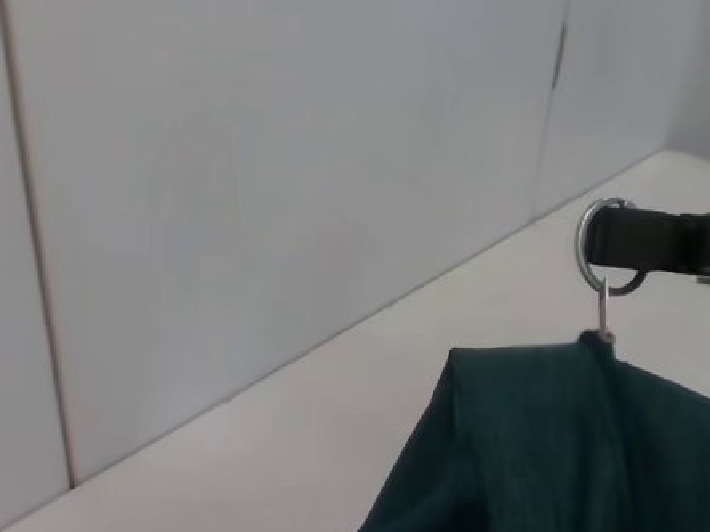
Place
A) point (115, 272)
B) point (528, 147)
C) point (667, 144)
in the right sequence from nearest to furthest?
point (115, 272)
point (528, 147)
point (667, 144)

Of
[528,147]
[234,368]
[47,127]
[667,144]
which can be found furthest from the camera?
[667,144]

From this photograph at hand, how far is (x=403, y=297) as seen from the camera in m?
0.627

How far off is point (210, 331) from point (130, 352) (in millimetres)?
49

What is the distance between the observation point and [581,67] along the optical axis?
0.677 metres

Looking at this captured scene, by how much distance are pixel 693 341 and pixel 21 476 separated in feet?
1.327

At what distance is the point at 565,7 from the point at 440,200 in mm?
149

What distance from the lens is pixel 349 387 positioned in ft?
1.806

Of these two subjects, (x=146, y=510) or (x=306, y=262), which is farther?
(x=306, y=262)

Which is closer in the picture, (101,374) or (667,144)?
(101,374)

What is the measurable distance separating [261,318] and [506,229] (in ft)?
0.780

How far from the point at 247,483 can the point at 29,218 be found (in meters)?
0.172

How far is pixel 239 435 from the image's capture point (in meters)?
0.512

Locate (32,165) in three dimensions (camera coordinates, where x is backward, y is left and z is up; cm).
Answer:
(-38.5, 12.3, 3.8)

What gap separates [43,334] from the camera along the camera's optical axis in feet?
1.383

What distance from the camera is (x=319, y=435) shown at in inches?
20.30

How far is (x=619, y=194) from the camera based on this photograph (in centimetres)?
77.4

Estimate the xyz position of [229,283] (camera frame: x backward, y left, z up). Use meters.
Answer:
(-0.496, 0.063, -0.009)

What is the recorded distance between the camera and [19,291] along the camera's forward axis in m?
0.404

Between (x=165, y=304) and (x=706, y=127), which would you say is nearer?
(x=165, y=304)

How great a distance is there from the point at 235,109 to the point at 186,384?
14.6 centimetres

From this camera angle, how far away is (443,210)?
2.035 ft

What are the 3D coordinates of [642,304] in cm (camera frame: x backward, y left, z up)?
(-64.4, -19.2, -2.6)
